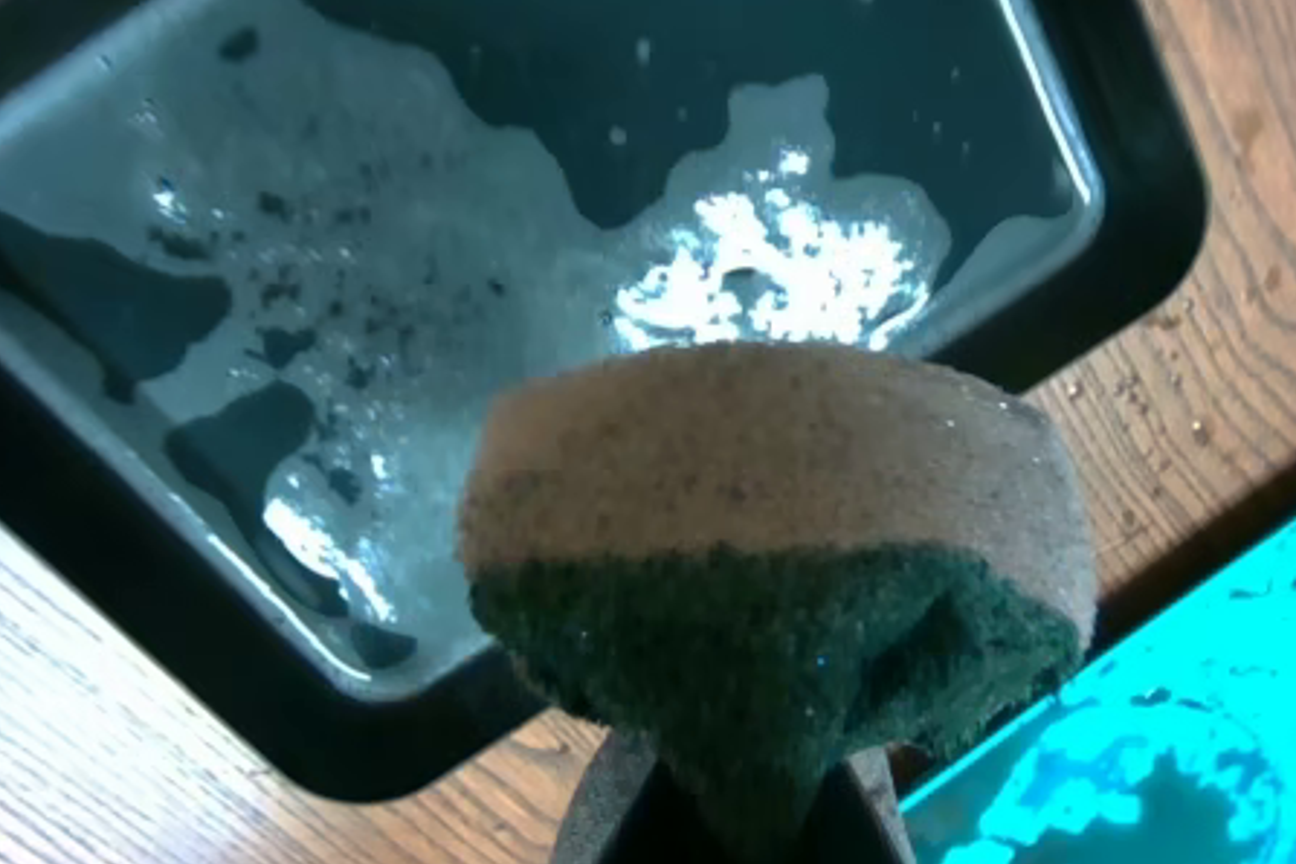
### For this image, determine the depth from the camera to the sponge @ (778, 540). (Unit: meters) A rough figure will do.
0.08 meters

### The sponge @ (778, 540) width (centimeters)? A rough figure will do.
5 centimeters

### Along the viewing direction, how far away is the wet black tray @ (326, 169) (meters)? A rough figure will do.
0.22 meters

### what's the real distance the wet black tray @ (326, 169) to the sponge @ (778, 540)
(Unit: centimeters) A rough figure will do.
19 centimeters

